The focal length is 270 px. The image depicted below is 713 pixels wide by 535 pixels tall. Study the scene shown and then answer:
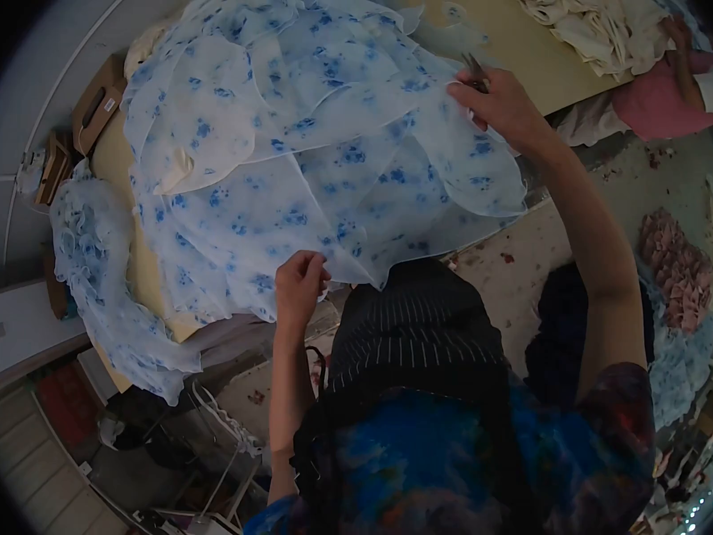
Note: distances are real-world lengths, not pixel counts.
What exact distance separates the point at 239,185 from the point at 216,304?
0.29 meters

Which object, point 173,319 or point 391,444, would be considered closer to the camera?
point 391,444

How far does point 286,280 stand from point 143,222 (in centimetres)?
42.9

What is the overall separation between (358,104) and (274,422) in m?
0.47

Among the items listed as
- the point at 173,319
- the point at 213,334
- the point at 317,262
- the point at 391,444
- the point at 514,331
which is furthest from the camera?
the point at 514,331

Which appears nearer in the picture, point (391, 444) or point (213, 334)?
point (391, 444)

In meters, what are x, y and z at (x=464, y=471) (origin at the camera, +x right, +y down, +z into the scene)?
(0.077, 0.149, 0.147)

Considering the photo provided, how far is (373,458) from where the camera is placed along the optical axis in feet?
0.60

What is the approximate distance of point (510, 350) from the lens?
1304mm

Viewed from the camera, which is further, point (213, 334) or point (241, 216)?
point (213, 334)

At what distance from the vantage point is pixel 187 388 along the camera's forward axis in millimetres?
1478

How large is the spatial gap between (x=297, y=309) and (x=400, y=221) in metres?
0.29

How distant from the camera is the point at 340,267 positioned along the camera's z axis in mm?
543

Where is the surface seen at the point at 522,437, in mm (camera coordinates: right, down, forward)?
(126, 130, 151)

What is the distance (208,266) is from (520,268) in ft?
4.43

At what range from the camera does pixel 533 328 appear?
4.122 ft

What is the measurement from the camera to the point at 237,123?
35.1 cm

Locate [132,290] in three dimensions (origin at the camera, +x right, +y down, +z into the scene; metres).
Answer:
(-0.711, 0.064, 0.646)

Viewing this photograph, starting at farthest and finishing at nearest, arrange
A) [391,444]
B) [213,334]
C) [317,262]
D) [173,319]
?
[213,334]
[173,319]
[317,262]
[391,444]

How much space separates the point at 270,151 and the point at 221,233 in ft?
0.56

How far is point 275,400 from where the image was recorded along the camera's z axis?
0.36m

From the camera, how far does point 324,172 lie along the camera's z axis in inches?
17.85

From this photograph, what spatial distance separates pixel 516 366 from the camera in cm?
133.0
